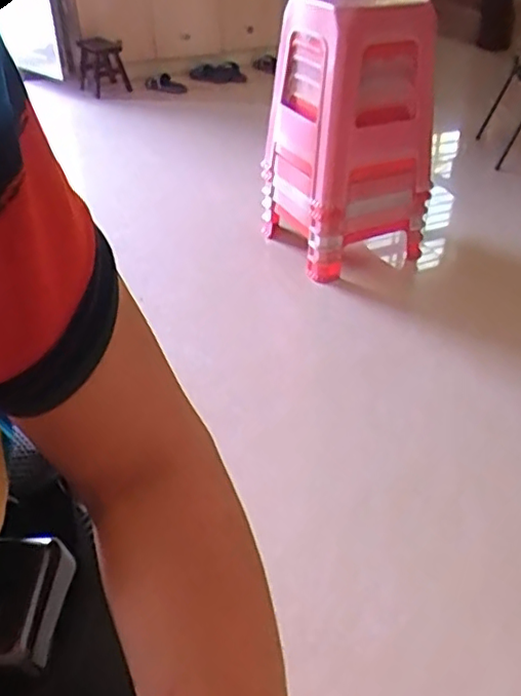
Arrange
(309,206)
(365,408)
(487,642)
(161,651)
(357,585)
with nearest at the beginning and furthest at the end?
1. (161,651)
2. (487,642)
3. (357,585)
4. (365,408)
5. (309,206)

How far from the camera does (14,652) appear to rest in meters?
0.249

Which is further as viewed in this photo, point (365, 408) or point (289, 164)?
point (289, 164)

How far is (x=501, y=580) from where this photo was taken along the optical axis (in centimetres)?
128.9

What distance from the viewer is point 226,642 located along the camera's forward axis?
23.8 cm

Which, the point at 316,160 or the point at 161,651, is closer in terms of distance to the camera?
the point at 161,651

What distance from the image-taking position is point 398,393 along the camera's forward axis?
4.945ft

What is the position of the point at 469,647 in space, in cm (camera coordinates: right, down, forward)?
(39.4, 56.5, 120.0)

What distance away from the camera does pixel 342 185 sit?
1.613 meters

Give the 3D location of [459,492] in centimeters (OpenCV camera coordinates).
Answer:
(44.1, 31.8, 140.0)

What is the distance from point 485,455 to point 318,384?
0.520 metres

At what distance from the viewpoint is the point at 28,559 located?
27.5 centimetres

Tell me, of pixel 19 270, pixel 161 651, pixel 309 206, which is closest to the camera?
pixel 19 270

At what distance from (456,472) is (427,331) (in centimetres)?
35.3

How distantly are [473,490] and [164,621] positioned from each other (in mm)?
1274

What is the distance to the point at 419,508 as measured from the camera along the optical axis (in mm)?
1411

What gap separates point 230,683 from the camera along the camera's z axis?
23.4 cm

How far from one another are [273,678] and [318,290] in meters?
1.668

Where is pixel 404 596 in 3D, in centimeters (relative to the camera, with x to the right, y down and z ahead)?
(30.2, 52.0, 132.7)

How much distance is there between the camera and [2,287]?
0.204m

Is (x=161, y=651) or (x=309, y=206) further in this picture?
(x=309, y=206)

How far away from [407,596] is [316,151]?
3.559ft

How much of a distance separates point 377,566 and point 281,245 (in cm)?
111.2
